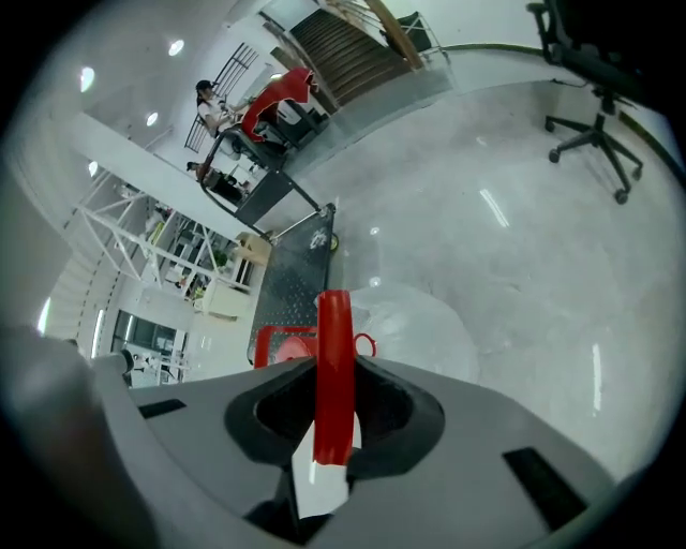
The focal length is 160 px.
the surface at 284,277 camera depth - 90.7 centimeters
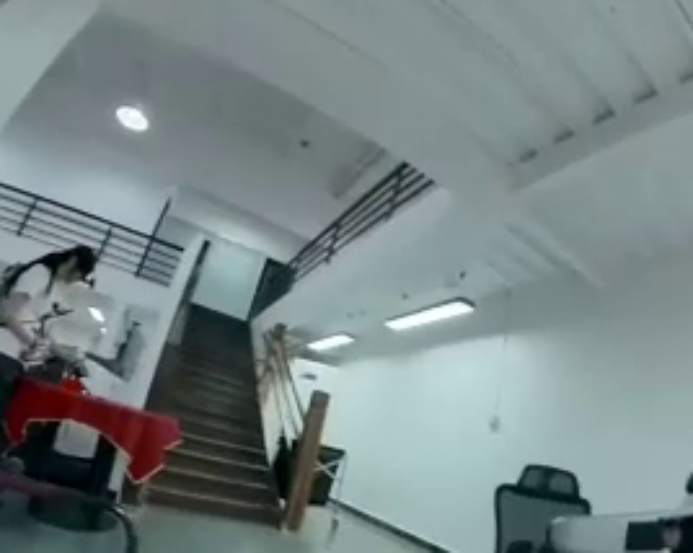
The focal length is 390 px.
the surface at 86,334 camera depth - 647.2 centimeters
